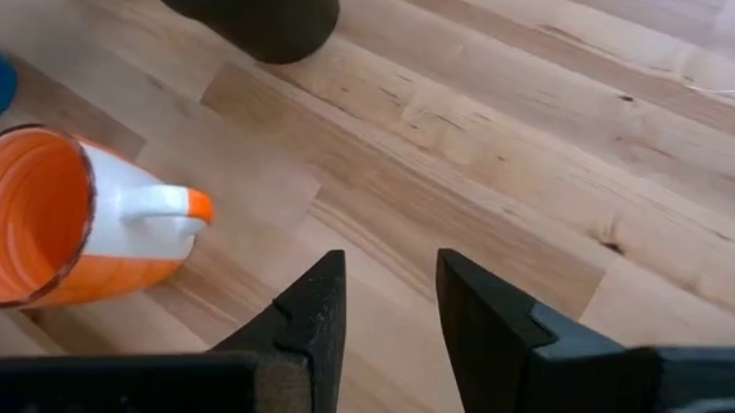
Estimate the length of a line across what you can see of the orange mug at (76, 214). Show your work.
Real span ≈ 8.0 cm
Edge pixels: (34, 308), (106, 149)
Apparent span = √((106 - 34)² + (308 - 149)²) = 175 px
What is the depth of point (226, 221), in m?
0.285
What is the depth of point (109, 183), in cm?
19.6
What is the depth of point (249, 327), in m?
0.067
